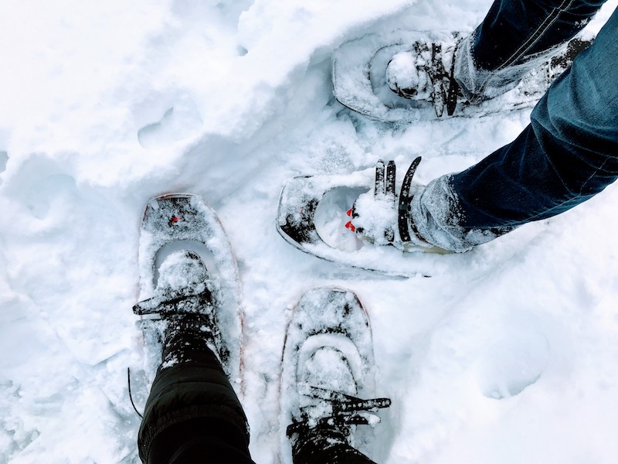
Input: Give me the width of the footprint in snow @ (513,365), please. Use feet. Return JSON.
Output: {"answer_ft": 0.4}
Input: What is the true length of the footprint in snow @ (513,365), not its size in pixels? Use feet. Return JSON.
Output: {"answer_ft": 0.6}
